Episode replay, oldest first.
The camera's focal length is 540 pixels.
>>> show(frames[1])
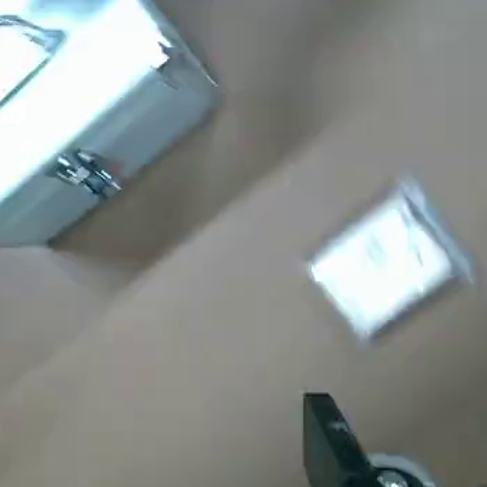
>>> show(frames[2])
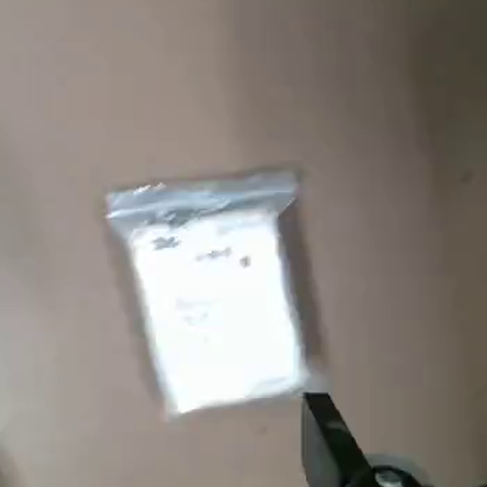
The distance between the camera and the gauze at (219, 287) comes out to 28 cm.
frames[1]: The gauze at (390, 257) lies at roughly 46 cm from the camera.
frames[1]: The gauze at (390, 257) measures 12 cm across.
